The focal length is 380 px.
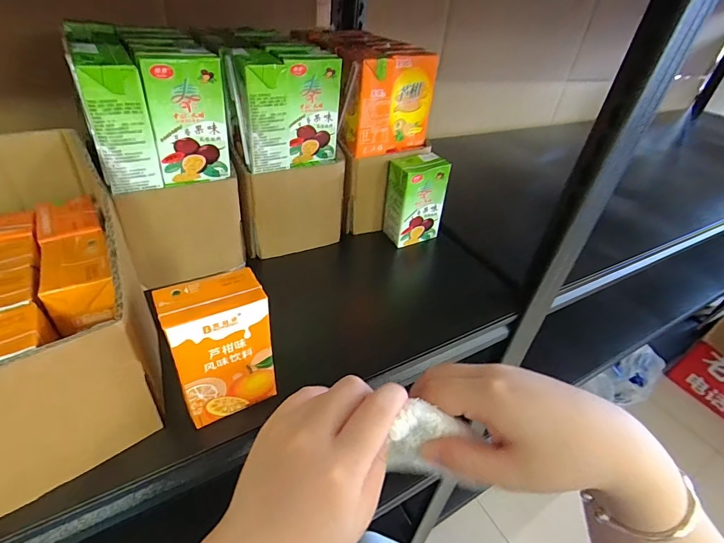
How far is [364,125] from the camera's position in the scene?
434 mm

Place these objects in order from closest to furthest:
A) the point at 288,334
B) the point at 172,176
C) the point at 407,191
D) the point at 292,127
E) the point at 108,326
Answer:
the point at 108,326
the point at 172,176
the point at 292,127
the point at 407,191
the point at 288,334

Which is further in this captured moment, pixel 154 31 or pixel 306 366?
pixel 306 366

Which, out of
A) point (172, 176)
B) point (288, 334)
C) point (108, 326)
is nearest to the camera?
point (108, 326)

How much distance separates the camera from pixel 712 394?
130.4 centimetres

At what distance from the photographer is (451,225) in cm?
127.4

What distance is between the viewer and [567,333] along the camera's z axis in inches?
39.65

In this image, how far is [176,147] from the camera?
1.159 feet

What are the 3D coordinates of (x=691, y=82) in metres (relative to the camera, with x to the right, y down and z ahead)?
(1.311, -0.751, 1.513)

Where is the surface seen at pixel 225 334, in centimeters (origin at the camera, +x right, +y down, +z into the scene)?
(-8.9, 4.1, 24.8)

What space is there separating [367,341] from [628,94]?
1.556 feet

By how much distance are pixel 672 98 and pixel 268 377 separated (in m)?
2.03

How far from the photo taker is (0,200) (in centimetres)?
31.7

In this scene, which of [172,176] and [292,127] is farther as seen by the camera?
[292,127]

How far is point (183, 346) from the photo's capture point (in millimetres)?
235

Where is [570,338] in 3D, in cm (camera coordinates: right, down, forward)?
(55.2, 17.8, 101.0)

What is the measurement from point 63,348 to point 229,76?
0.28 meters

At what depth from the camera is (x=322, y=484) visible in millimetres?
176

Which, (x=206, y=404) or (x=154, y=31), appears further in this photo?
(x=154, y=31)

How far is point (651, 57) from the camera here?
0.905 ft

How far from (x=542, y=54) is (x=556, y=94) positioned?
12.0 centimetres

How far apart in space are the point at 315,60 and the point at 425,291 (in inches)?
13.50

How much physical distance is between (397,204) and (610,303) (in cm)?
86.1
